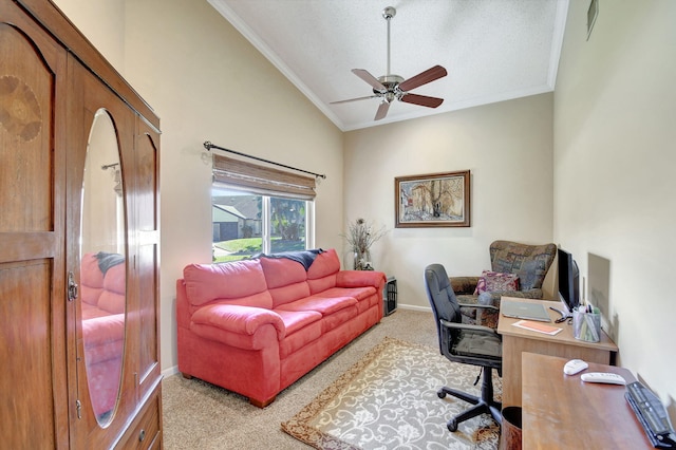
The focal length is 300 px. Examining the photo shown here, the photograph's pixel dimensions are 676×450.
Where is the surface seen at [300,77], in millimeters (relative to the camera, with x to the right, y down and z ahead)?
(-533, -2096, 4242)

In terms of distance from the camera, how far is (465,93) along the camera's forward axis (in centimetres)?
414

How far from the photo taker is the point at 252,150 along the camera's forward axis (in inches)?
140

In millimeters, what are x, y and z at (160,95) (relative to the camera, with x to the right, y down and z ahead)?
(-1583, -1151, 2652)

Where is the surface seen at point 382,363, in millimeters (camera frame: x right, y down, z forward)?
(437, 1352, 2902)

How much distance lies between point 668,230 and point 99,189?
192cm

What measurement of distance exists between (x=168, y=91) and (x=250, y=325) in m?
2.23

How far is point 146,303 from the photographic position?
4.24 ft

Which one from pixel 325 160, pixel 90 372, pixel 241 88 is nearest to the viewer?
pixel 90 372

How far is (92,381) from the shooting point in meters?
0.88

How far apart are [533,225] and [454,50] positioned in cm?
243

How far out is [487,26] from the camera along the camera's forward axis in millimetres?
3039

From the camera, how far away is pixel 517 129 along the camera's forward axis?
406 cm

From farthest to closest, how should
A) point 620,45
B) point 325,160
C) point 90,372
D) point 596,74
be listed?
point 325,160 → point 596,74 → point 620,45 → point 90,372

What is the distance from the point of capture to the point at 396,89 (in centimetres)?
289

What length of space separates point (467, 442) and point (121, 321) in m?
2.02

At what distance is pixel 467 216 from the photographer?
14.2ft

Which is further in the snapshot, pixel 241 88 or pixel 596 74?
pixel 241 88

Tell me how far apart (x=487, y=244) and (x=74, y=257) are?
444cm

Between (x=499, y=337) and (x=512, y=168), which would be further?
(x=512, y=168)

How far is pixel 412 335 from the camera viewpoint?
3.65m

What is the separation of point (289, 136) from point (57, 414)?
3.85m

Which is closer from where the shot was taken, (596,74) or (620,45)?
(620,45)
